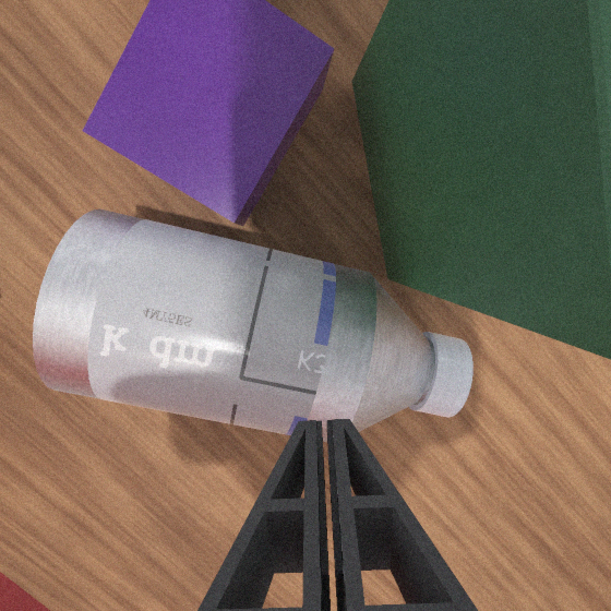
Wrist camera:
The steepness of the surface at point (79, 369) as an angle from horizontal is 27 deg.
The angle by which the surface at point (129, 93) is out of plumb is 90 deg.
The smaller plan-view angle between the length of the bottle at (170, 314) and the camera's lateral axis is 13 deg.
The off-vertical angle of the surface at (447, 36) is 0 deg.
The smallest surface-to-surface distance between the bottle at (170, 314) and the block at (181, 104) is 0.6 cm.
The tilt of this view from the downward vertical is 10 deg.
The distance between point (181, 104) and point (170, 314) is 6.8 cm.
